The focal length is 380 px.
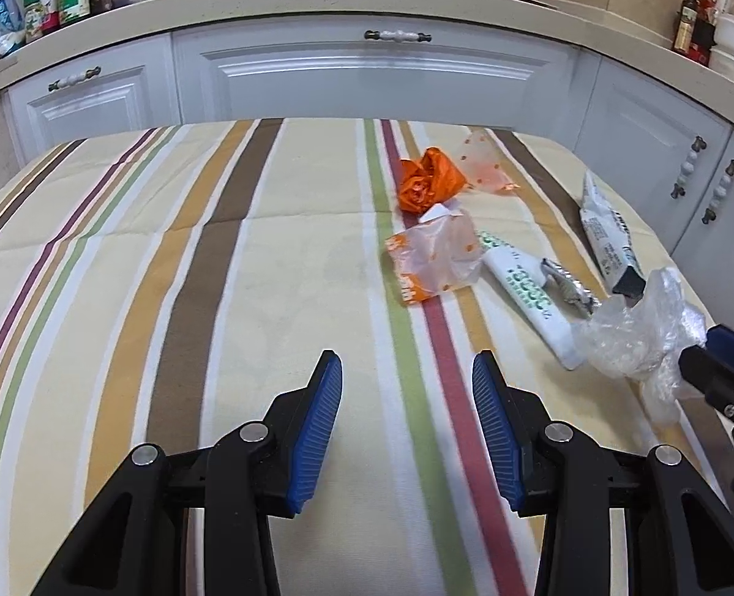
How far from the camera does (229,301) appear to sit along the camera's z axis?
0.689 feet

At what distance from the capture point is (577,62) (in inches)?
23.50

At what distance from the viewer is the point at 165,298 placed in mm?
208

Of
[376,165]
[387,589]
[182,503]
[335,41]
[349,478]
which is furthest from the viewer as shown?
[335,41]

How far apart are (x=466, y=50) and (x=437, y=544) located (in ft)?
2.37

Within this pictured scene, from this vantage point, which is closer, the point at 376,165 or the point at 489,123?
the point at 376,165

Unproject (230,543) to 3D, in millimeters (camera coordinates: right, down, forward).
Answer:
(-25, 42, 52)

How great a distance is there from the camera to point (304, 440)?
0.08 meters

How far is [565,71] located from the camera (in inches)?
24.26

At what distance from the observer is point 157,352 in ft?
0.60

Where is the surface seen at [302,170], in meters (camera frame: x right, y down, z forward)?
(-0.059, -0.111, 0.318)

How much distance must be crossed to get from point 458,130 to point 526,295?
284 millimetres

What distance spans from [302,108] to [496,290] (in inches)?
21.31

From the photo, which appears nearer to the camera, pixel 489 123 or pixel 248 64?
pixel 248 64

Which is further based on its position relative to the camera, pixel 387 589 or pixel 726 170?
pixel 726 170

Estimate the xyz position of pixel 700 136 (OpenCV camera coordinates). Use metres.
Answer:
(0.500, -0.237, 0.364)

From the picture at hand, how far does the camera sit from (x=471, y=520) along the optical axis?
0.13 m

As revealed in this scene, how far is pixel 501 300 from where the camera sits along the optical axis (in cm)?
21.5

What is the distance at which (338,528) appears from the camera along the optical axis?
0.426 ft

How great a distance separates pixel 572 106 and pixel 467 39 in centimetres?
29.8

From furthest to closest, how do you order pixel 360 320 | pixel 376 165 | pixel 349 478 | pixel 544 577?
pixel 376 165, pixel 360 320, pixel 349 478, pixel 544 577

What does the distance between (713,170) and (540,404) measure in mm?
599

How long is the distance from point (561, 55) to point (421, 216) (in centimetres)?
64.5
